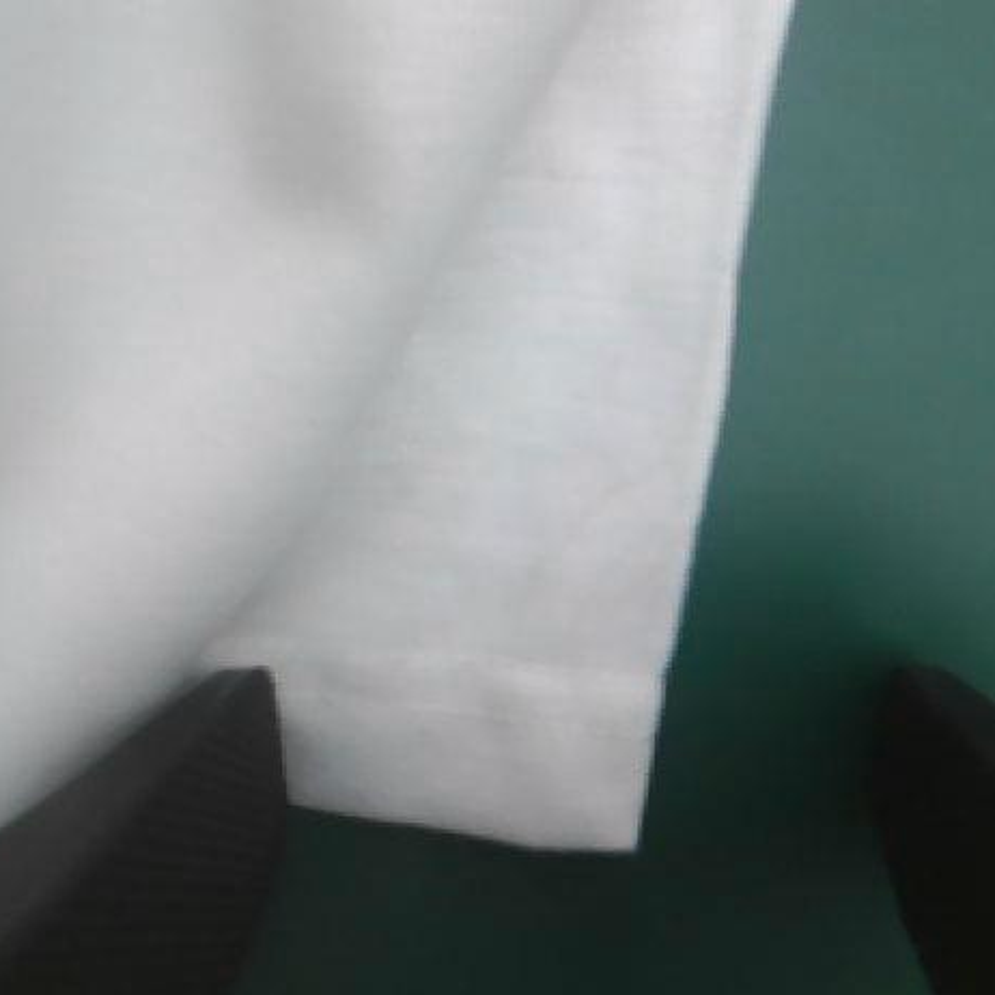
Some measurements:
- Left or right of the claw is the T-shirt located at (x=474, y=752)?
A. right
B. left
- B. left
